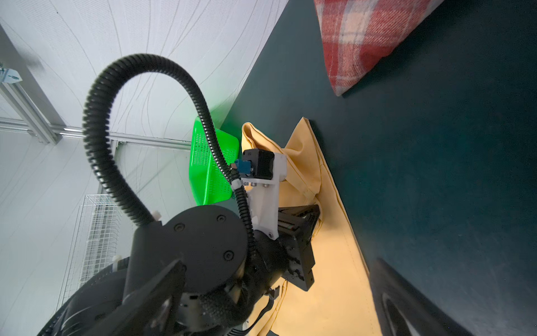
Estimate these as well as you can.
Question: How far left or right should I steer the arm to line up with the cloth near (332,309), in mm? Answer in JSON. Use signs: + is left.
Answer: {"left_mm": -82}

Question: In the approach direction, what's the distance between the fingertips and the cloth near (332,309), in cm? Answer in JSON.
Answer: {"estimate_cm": 8.4}

